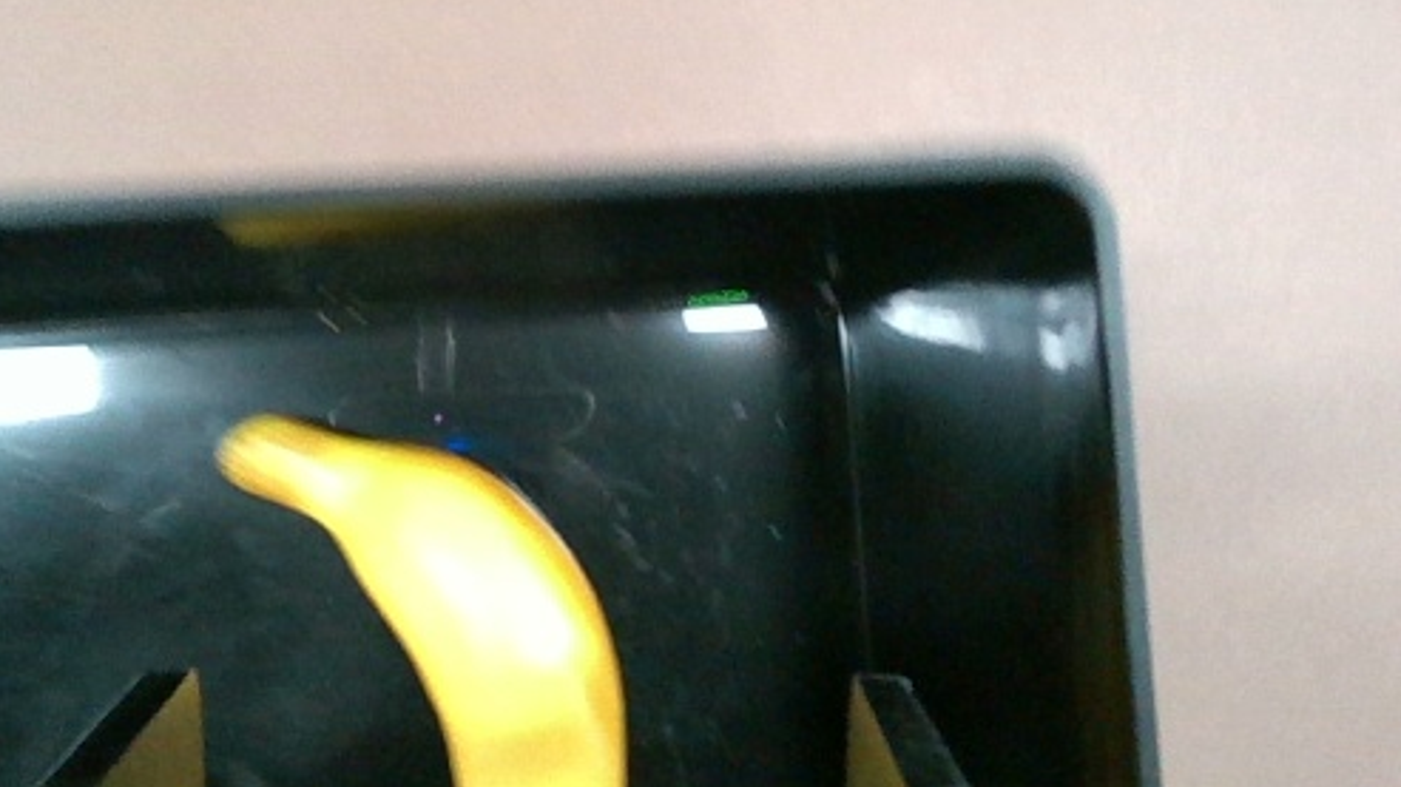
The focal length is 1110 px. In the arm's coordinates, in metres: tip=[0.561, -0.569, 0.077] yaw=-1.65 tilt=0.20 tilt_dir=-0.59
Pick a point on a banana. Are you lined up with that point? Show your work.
Banana: pixel (487, 694)
Going straight down, the gripper lands at: (520, 698)
Offset right in the picture ~ -0.006 m
Offset up in the picture ~ 0.001 m
Picture right, in the arm's axes = (cos(yaw), sin(yaw)) = (cos(-1.65), sin(-1.65)) = (-0.079, -0.997)
Picture up, in the arm's axes = (-sin(yaw), cos(yaw)) = (0.997, -0.079)
Move = offset right * picture right + offset up * picture up = -0.006 * (-0.079, -0.997) + 0.001 * (0.997, -0.079) = (0.001, 0.006) m
Goal = tip + move = (0.561, -0.569) + (0.001, 0.006) = (0.562, -0.563) m
Distance to move = sqrt(0.001**2 + 0.006**2) = 0.006 m
Lined up (within 0.02 m)? 0.006 < 0.02, so yes
